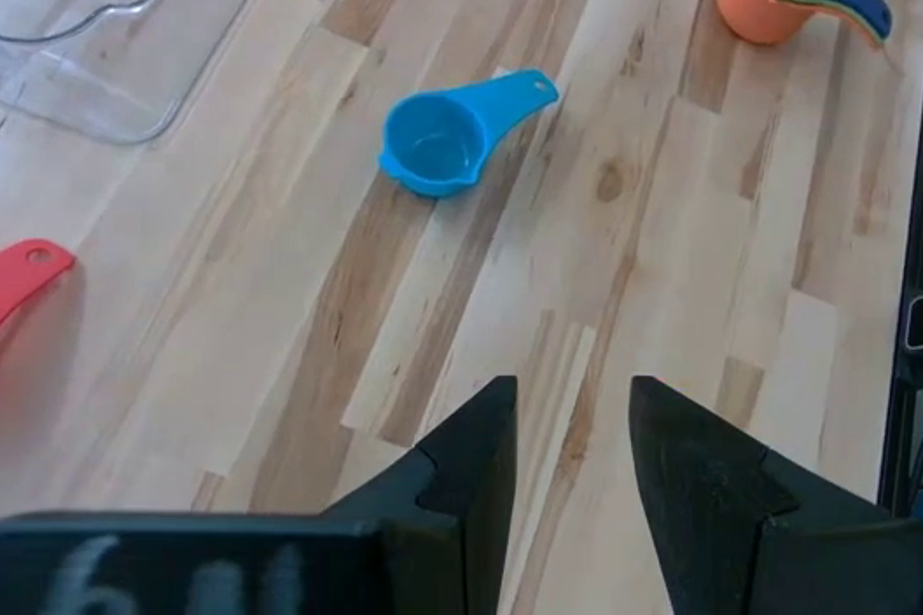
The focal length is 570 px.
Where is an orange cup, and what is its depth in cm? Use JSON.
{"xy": [764, 20], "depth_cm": 45.0}
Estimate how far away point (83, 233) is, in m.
0.331
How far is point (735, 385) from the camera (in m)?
0.395
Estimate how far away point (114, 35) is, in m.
0.367
